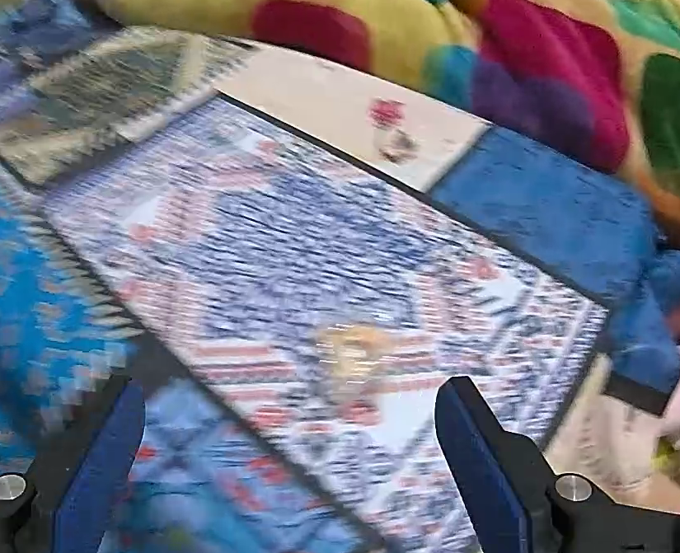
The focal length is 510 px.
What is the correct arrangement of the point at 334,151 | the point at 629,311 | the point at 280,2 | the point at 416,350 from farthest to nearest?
the point at 280,2
the point at 334,151
the point at 629,311
the point at 416,350

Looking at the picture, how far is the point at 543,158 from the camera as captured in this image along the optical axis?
330mm

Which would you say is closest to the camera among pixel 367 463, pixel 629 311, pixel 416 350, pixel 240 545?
pixel 240 545

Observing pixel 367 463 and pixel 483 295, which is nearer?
pixel 367 463

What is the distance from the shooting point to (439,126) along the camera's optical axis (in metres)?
0.348

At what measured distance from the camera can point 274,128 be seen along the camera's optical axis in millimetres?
344

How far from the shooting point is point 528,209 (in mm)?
298

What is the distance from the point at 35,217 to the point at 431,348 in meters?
0.259

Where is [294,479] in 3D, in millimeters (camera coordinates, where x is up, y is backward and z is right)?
(-84, -198, -17)

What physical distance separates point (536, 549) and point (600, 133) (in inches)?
14.29

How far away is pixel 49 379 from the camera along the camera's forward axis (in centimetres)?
22.2

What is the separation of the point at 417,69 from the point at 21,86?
0.382 meters

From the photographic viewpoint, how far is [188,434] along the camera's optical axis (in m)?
0.208

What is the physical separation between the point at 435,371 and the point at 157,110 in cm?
29.0

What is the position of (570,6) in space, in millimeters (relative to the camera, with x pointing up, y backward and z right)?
(238, -377, 215)

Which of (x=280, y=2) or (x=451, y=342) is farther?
(x=280, y=2)

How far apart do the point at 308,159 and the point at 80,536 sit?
0.929 ft

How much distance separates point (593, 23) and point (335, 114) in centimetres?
25.3

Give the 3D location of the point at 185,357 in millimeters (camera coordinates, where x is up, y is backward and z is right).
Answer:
(-39, -232, -73)

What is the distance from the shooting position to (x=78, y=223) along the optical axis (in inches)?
11.27

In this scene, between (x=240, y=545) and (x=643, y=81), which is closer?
(x=240, y=545)

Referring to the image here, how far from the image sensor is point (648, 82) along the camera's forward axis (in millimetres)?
347

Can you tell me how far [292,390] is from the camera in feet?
0.735
